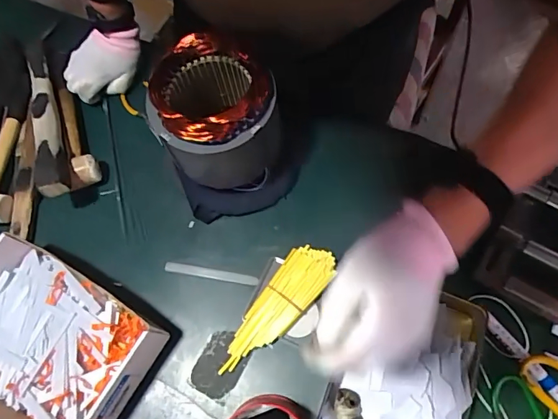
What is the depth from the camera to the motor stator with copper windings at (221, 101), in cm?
59.2
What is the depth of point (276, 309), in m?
0.559
